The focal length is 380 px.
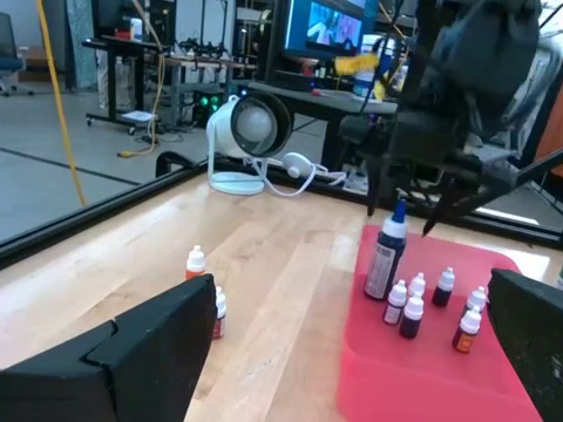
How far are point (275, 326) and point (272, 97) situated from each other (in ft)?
1.238

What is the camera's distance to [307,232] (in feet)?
1.845

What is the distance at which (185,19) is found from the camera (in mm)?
3745

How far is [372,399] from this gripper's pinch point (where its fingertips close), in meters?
0.203

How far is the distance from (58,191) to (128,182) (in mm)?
402

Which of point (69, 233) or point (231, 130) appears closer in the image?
point (69, 233)

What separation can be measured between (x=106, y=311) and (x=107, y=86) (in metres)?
3.741

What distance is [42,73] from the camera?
3.909 meters

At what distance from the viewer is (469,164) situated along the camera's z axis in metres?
0.332

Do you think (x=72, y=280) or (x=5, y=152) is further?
(x=5, y=152)

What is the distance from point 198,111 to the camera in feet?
12.044

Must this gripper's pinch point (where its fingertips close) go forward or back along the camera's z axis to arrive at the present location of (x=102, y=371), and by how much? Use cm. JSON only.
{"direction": "back", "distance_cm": 4.7}

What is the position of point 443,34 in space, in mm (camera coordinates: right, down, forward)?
(136, -148, 307)

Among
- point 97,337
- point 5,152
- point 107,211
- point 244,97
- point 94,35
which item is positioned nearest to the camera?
point 97,337

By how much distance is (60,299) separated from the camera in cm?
35.9

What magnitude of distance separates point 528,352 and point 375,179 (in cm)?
33.5

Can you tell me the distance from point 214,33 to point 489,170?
159.01 inches

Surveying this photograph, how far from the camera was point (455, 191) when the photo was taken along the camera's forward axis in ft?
1.190

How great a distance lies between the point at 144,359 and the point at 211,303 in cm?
3.2

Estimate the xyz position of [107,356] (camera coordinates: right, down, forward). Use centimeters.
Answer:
(-2.8, 2.4, 6.4)

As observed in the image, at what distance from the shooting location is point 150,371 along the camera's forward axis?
0.074 meters

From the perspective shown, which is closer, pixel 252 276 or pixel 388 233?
pixel 388 233

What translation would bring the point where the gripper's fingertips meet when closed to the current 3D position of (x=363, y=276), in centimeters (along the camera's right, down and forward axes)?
(8.4, 6.2, 36.5)

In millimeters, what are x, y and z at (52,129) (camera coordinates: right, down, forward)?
(-1912, -683, 3341)

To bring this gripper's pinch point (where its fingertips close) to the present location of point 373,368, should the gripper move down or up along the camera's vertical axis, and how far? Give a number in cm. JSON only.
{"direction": "down", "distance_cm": 8.9}

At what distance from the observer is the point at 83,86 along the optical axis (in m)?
3.914

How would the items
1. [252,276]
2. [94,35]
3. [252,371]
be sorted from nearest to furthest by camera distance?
1. [252,371]
2. [252,276]
3. [94,35]
